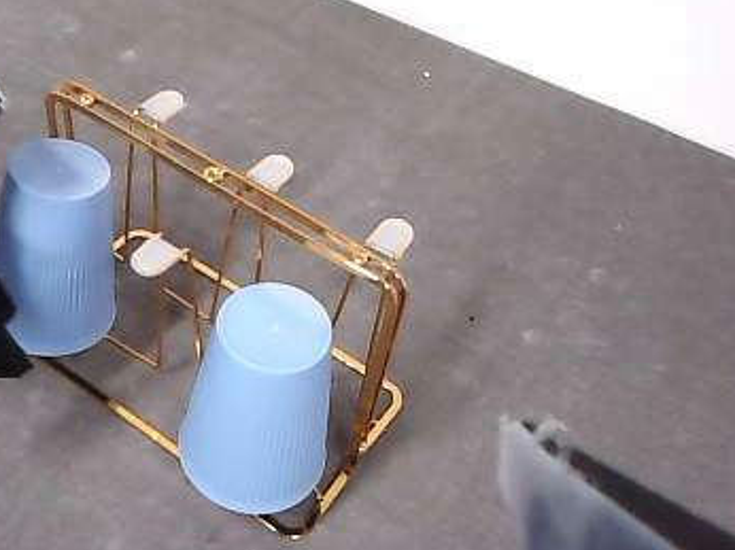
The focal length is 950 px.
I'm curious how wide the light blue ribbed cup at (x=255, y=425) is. 68 millimetres
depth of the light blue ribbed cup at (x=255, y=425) 458 millimetres
